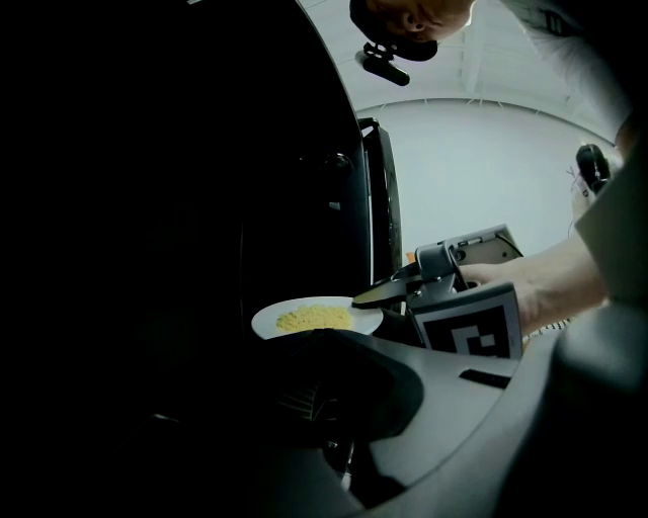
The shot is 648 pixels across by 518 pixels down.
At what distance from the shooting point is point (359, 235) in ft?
0.827

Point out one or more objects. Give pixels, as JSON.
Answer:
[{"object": "plate", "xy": [315, 320]}]

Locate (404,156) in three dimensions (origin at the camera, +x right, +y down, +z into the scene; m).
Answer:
(0.848, -1.055, 1.332)

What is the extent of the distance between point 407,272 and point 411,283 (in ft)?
0.050

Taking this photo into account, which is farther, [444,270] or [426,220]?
[426,220]

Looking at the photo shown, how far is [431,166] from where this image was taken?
3.975 ft

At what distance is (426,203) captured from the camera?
1.244 meters

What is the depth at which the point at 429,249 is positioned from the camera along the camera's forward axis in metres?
0.106

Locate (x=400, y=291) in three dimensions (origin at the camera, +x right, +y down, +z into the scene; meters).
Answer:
(0.079, 0.037, 0.146)

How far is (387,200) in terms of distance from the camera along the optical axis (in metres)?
0.246

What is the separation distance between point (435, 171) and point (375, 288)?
1707mm

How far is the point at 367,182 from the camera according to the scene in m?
0.253

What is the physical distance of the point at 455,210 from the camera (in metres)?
1.124

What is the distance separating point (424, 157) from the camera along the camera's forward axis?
1.239 metres

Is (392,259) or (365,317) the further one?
(392,259)

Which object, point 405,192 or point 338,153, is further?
point 405,192

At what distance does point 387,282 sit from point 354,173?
20.4 centimetres

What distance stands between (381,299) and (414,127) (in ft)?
6.869
